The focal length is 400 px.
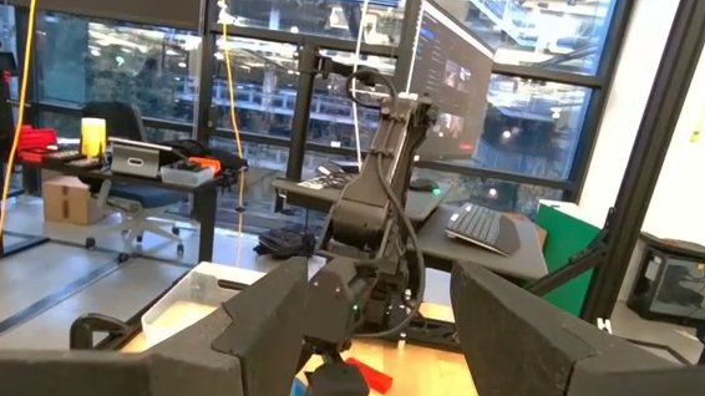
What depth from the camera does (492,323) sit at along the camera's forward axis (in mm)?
80

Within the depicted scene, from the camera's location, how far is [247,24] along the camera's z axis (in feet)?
11.304

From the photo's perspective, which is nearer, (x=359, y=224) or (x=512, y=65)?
(x=359, y=224)

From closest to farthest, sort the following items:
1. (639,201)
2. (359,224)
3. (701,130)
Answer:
(359,224)
(639,201)
(701,130)

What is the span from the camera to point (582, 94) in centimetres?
343.8

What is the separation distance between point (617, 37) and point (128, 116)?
154.02 inches

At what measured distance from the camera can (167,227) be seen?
3218 mm

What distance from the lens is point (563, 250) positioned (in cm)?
299.6

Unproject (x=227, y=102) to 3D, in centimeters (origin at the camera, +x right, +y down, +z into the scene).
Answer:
(-110.5, -83.6, 352.1)

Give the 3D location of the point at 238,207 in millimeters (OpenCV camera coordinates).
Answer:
(-964, 80, 3366)

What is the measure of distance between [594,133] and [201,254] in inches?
128.23

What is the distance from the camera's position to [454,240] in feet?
3.749

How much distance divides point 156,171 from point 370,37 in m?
2.228

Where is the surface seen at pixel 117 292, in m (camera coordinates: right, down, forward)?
(-1.481, 0.592, 2.467)

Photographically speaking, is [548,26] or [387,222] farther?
[548,26]

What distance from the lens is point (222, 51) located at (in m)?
3.465

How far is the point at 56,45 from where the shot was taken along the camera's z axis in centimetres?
345.4

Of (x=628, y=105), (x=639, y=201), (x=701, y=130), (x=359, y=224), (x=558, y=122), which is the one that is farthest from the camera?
(x=558, y=122)

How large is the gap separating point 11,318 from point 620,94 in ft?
14.232

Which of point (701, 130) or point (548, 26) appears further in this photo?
point (548, 26)

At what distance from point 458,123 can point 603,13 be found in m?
2.964

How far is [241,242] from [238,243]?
0.037 m

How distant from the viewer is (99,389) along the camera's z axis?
3.5 cm
